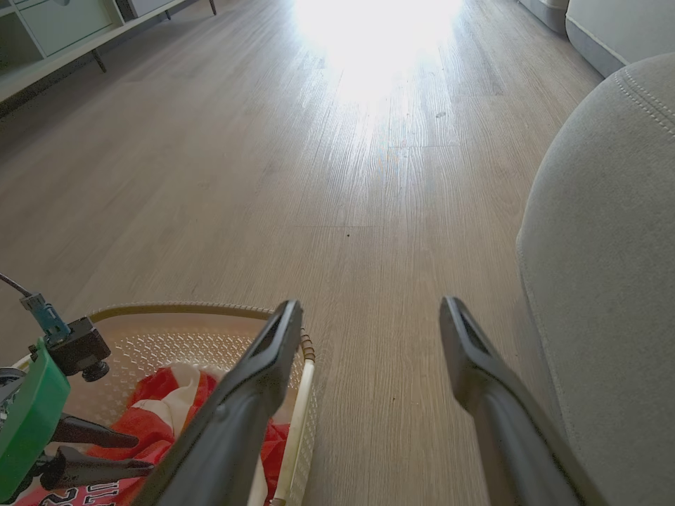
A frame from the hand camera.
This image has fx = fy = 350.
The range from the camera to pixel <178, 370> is 0.432 metres.
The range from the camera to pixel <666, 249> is 0.188 metres.
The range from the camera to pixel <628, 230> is 0.219 metres.
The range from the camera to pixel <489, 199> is 0.687 metres.
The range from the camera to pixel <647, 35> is 0.730 metres.
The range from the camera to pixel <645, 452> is 0.188 metres.
